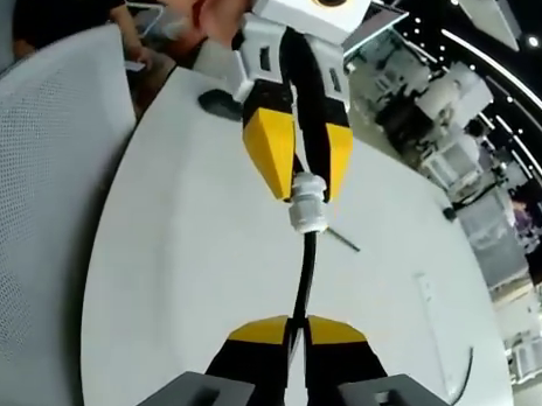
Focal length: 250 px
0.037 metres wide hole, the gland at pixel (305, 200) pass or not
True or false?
true
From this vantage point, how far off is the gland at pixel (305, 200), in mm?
About 123 millimetres.
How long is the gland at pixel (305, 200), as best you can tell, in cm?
3.1 centimetres end to end.
